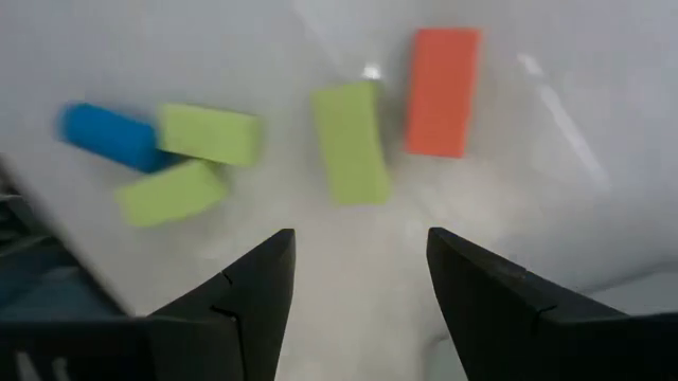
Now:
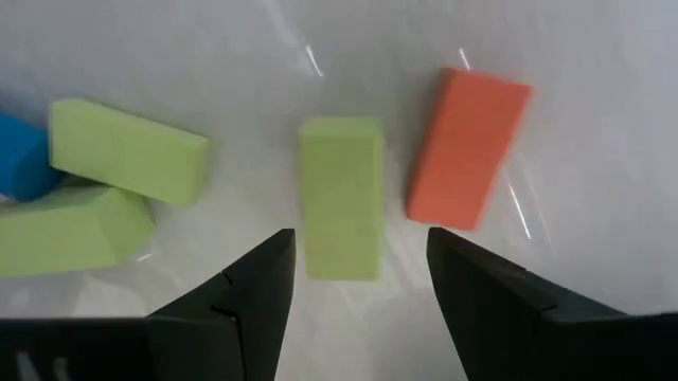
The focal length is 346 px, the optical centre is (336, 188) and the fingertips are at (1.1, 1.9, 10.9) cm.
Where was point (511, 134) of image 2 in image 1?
[472, 73]
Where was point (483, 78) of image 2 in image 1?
[439, 30]
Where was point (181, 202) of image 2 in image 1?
[244, 164]
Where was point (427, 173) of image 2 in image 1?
[415, 114]
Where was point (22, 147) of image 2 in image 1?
[140, 138]
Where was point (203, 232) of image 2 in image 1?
[264, 187]
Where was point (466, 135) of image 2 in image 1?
[436, 77]
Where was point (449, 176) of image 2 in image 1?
[430, 112]
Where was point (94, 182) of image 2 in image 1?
[188, 156]
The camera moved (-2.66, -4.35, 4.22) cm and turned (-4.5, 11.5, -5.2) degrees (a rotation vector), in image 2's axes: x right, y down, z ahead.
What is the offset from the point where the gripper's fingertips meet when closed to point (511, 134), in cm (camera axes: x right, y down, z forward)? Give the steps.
Same point in image 1: (472, 73)
Lens distortion: small
With the camera's turn undone = (472, 73) rotated by (4.5, -11.5, 5.2) degrees = (410, 59)
Parallax in x = 410 - 511 = -101 px
Pixels from centre = 410 - 336 = 74 px
Depth = (focal length × move right - pixels from centre × move ahead) / parallax = (346 × (-2.66) - 74 × 4.22) / (-101) = (-920.36 - 312.28) / (-101) = -1232.64 / (-101) = 12.2 cm
Right of the camera = (x - centre x) × depth / focal length = (511 - 336) × 12.2 / 346 = 6.2 cm
Down from the camera = (y - centre y) × depth / focal length = (134 - 188) × 12.2 / 346 = -1.9 cm
Offset = (right, down, depth) - fingertips = (6.2, -1.9, 12.2) - (1.1, 1.9, 10.9) = (5.1, -3.8, 1.3) cm
Between the fingers? no
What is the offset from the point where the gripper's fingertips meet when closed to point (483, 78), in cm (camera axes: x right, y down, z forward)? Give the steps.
Same point in image 1: (439, 30)
Lens distortion: small
With the camera's turn undone = (439, 30) rotated by (4.5, -11.5, 5.2) degrees = (384, 11)
Parallax in x = 384 - 483 = -99 px
Pixels from centre = 384 - 336 = 48 px
Depth = (focal length × move right - pixels from centre × move ahead) / parallax = (346 × (-2.66) - 48 × 4.22) / (-99) = (-920.36 - 202.56) / (-99) = -1122.92 / (-99) = 11.3 cm
Right of the camera = (x - centre x) × depth / focal length = (483 - 336) × 11.3 / 346 = 4.8 cm
Down from the camera = (y - centre y) × depth / focal length = (78 - 188) × 11.3 / 346 = -3.6 cm
Offset = (right, down, depth) - fingertips = (4.8, -3.6, 11.3) - (1.1, 1.9, 10.9) = (3.7, -5.5, 0.4) cm
Between the fingers? no
